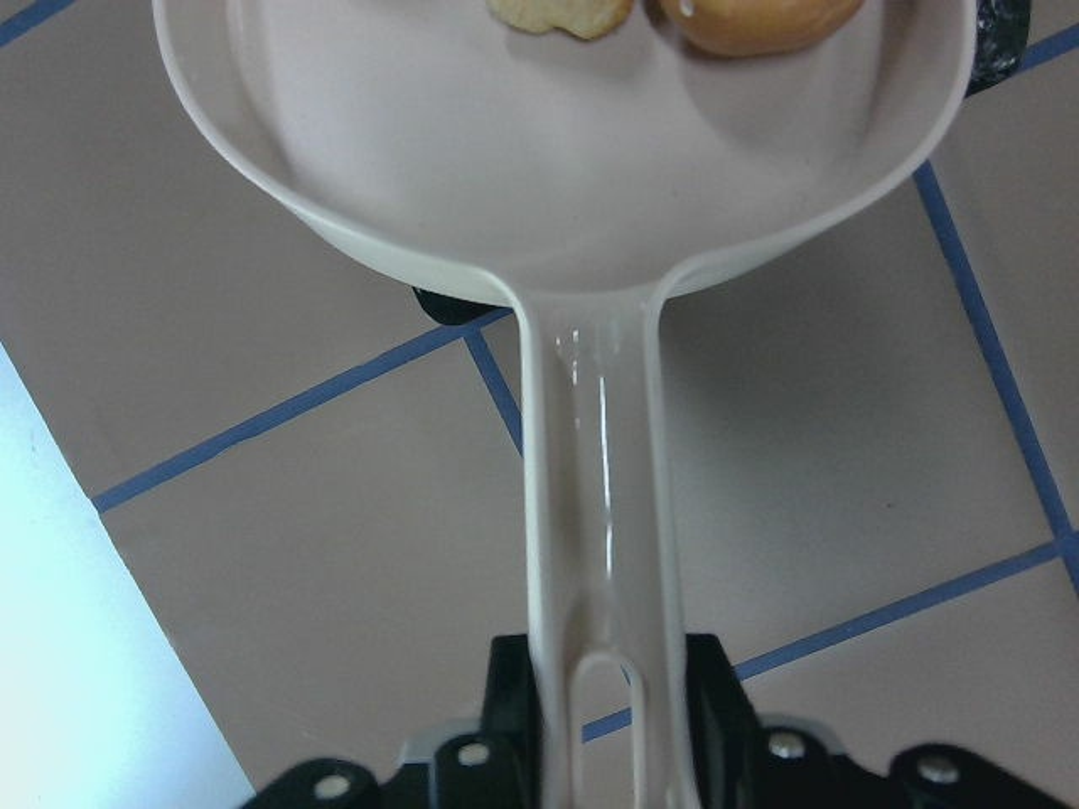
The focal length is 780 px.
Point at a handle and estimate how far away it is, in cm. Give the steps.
Position in the image: (604, 602)
Edge pixels: (528, 558), (673, 547)
Span in pixels = sqrt((673 - 528)**2 + (558 - 547)**2) = 145 px
Physical span ~ 2.7 cm
Distance from the camera = focal length * physical span / span in pixels = 780 * 2.7 / 145 = 14.5 cm
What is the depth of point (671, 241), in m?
0.223
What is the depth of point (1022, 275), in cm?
38.6
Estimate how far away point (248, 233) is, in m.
0.407
